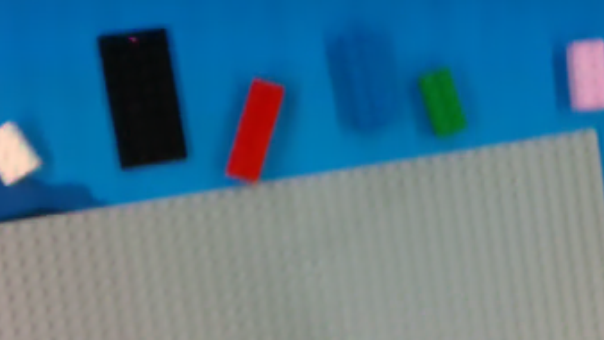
Find the depth of the point at (458,242). (Unit: cm) Number only. Answer: 40.3
Find the depth of the grey baseplate at (236,296). (Unit: cm) Number only. Answer: 40.3
Find the depth of the point at (427,149). (Unit: cm) Number only. Answer: 40.2
Find the depth of the point at (249,178). (Unit: cm) Number only. Answer: 39.4
Find the depth of the point at (265,274). (Unit: cm) Number only. Answer: 40.3
